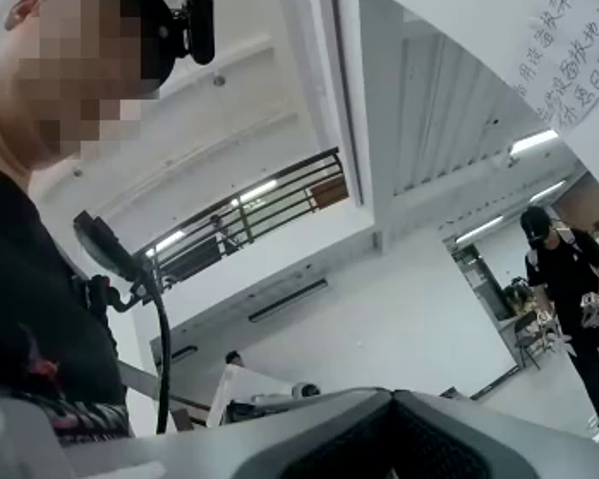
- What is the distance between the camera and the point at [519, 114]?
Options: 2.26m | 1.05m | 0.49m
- 2.26m
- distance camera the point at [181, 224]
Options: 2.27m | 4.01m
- 4.01m
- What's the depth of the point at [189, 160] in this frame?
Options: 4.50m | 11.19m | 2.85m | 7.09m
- 4.50m
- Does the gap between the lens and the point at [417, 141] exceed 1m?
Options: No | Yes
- Yes
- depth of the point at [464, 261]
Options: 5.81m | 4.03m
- 4.03m
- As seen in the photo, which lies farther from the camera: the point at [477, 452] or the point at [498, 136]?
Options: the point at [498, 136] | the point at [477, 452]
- the point at [498, 136]
